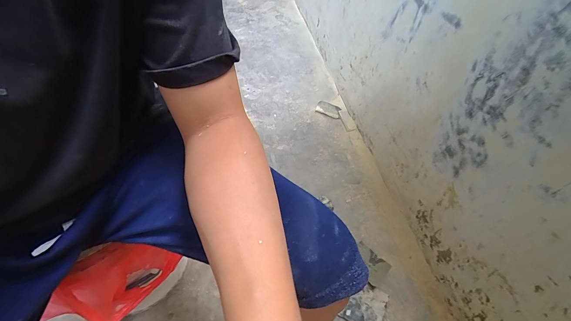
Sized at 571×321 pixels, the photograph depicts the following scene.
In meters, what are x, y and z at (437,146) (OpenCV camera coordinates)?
(0.397, -0.036, 0.703)

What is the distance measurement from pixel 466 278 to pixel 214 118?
0.701m

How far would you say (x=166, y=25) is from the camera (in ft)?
0.751

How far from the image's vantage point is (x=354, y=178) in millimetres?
999

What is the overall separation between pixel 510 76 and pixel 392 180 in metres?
0.482

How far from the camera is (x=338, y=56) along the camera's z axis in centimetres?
134.7

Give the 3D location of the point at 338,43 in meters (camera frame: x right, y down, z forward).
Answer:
(0.263, -0.582, 1.341)

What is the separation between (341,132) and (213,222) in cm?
103.3

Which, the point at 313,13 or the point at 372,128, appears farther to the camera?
the point at 313,13

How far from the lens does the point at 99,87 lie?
235 mm

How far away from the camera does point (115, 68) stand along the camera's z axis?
234mm

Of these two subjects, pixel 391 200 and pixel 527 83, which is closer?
pixel 527 83

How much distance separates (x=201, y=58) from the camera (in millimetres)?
246

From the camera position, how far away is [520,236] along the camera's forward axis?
1.635 feet

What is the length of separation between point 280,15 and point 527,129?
1.903 meters

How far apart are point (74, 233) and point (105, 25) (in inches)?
9.85

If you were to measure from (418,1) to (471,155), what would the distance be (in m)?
0.444

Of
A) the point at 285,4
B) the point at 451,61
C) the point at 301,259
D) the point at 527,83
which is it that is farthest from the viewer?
the point at 285,4

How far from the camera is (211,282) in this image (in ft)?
2.409

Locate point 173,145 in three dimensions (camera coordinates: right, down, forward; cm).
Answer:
(-14.7, -2.0, 35.4)

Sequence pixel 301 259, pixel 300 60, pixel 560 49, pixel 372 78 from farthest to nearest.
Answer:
pixel 300 60 > pixel 372 78 > pixel 560 49 > pixel 301 259

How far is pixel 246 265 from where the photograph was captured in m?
0.190

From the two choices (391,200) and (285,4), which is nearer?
(391,200)
